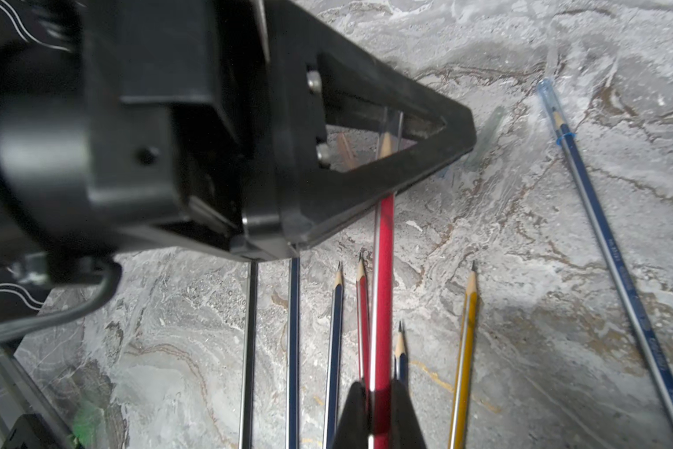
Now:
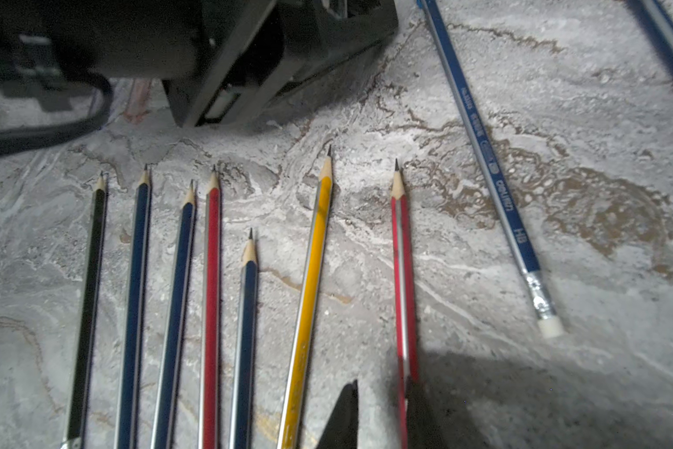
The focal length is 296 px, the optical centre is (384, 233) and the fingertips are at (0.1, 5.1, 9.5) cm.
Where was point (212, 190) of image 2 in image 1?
[361, 278]
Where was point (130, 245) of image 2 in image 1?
[285, 309]
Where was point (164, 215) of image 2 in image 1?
[313, 287]
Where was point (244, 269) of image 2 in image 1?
[398, 359]
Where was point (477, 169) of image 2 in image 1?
[623, 315]
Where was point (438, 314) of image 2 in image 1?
[587, 445]
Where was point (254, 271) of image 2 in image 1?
[405, 362]
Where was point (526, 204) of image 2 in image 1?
out of view
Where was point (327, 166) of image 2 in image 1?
[473, 280]
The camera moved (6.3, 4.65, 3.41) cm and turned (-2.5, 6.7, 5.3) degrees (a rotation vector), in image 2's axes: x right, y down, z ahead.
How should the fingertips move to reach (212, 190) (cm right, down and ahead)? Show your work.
Same point in image 1: (361, 278)
Lens distortion: small
Without the rotation = (361, 278) rotated by (2.5, -6.7, -5.3) degrees = (330, 269)
Disparity in x = 330 - 212 = 118 px
Pixels from centre = 330 - 384 = -54 px
Depth = (focal length × move right - pixels from centre × move ahead) / disparity = (296 × 6.3 - (-54) × 3.41) / 118 = (1864.8 - (-184.14)) / 118 = 2048.94 / 118 = 17.4 cm
Right of the camera ≈ -10.2 cm
Down from the camera ≈ -2.3 cm
From the fingertips = (right, down, depth) - fingertips = (-10.2, -2.3, 17.4) - (0.1, 5.1, 9.5) = (-10.3, -7.4, 7.9) cm
Would closing now pinch that exact spot? no
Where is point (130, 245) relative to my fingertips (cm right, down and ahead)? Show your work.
Same point in image 1: (285, 309)
Lens distortion: small
Without the rotation = (285, 309) rotated by (2.5, -6.7, -5.3) degrees = (253, 309)
Disparity in x = 253 - 130 = 123 px
Pixels from centre = 253 - 384 = -131 px
Depth = (focal length × move right - pixels from centre × move ahead) / disparity = (296 × 6.3 - (-131) × 3.41) / 123 = (1864.8 - (-446.71)) / 123 = 2311.51 / 123 = 18.8 cm
Right of the camera = (x - centre x) × depth / focal length = (130 - 384) × 18.8 / 296 = -16.1 cm
Down from the camera = (y - centre y) × depth / focal length = (245 - 233) × 18.8 / 296 = 0.8 cm
From the fingertips = (right, down, depth) - fingertips = (-16.1, 0.8, 18.8) - (0.1, 5.1, 9.5) = (-16.2, -4.3, 9.3) cm
Would closing now pinch that exact spot? no
